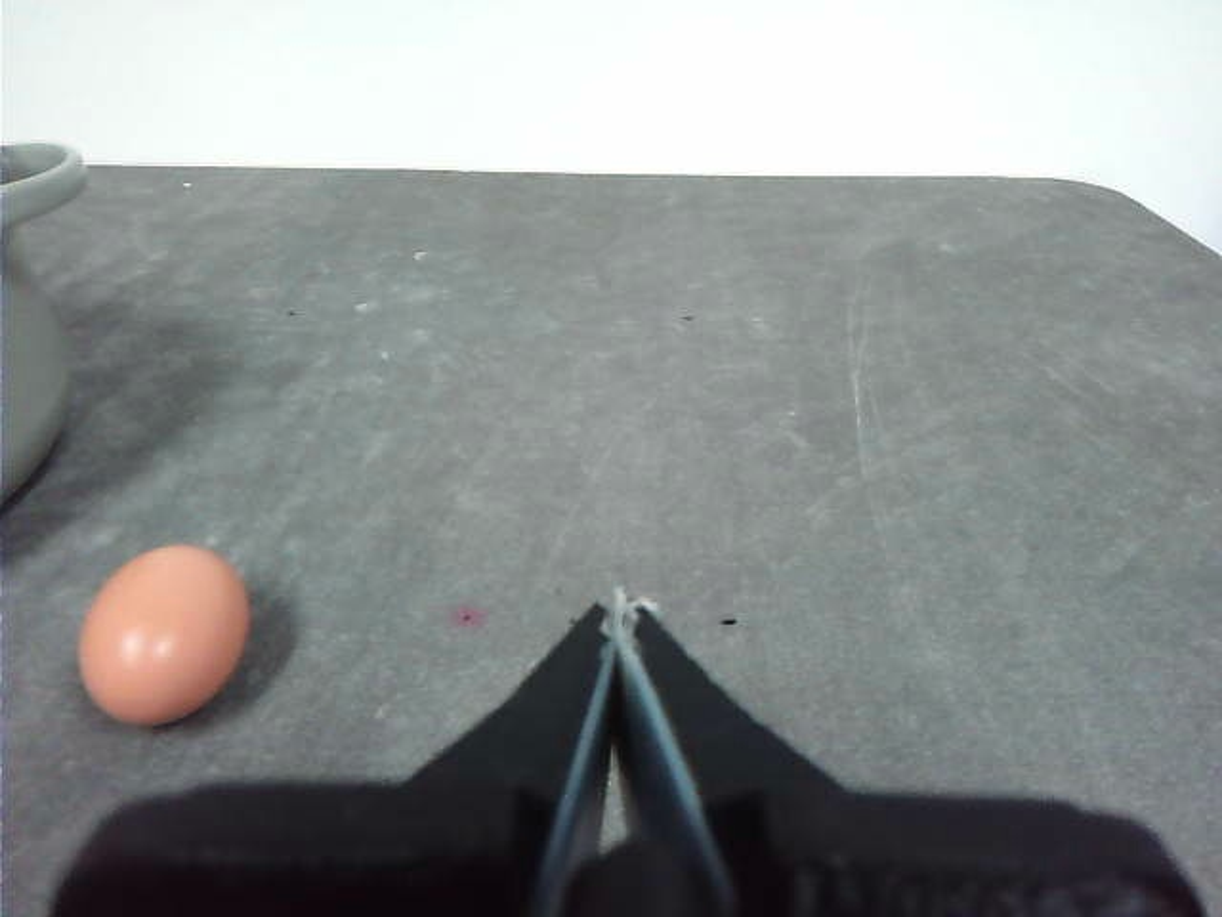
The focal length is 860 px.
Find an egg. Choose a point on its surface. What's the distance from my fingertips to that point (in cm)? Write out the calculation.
Where the fingertips would meet: pixel (633, 662), depth ~ 12.3 cm
Egg: pixel (167, 621), depth ~ 24.1 cm
Forward = object depth - fingertip depth = 24.1 - 12.3 = 11.8 cm
Right of the fingertips ~ -12.9 cm
Down from the fingertips ~ 1.6 cm
Total distance = sqrt(forward**2 + right**2 + down**2) = sqrt(11.8**2 + (-12.9)**2 + 1.6**2) = 17.6 cm
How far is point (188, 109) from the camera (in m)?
0.683
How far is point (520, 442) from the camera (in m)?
0.380
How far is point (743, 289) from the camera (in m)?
0.523
